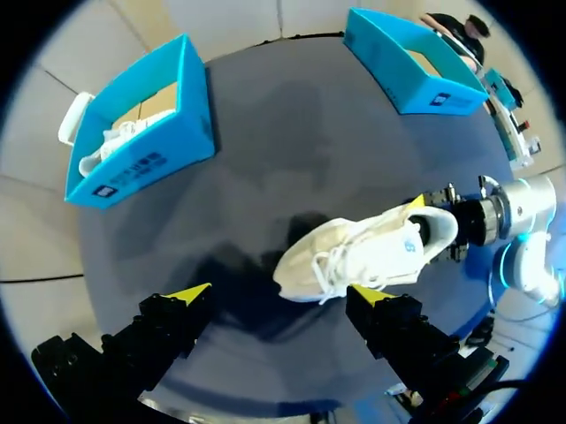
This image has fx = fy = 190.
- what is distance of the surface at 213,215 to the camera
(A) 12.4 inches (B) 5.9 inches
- A
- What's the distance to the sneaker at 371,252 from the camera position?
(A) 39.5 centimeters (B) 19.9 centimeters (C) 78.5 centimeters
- B
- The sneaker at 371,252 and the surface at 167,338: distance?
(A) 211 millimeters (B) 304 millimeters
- A
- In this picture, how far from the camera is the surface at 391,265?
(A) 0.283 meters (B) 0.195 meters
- B
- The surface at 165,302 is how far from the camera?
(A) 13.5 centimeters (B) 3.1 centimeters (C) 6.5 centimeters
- C
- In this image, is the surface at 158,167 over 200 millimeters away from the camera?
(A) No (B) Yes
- B
